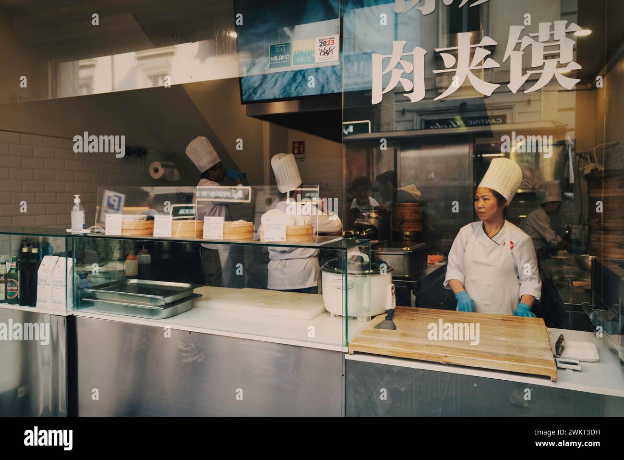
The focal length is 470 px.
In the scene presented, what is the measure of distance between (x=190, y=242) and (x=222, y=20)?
1568mm

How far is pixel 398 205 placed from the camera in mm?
2812

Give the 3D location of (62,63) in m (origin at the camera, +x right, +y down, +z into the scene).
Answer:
(-1.66, -1.10, 3.14)

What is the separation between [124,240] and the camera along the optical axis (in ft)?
7.46

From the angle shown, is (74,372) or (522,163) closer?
(74,372)

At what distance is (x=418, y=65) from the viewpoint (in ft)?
8.52

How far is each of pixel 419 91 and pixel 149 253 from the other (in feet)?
5.52

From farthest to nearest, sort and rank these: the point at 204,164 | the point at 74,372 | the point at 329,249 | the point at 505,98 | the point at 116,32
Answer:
the point at 204,164 > the point at 116,32 > the point at 505,98 > the point at 74,372 > the point at 329,249

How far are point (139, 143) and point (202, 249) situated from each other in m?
2.24

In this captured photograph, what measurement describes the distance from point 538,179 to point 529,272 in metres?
0.50

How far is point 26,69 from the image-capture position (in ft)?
10.5

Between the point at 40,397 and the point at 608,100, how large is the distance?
9.91ft

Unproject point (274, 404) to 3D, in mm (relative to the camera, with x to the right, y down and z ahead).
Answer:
(-134, 620, 1676)

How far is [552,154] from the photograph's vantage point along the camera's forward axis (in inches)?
95.9

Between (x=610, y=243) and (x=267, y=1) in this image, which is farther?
(x=267, y=1)

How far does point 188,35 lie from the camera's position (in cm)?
279

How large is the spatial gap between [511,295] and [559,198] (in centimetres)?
57

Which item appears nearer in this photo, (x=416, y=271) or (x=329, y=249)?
(x=329, y=249)

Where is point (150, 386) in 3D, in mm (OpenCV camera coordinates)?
(-654, 633, 1911)

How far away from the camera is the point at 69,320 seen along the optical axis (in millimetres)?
2082

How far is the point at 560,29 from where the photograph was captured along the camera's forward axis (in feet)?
7.66

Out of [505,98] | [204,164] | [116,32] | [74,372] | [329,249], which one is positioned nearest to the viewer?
[329,249]

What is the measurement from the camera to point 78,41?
10.0 ft
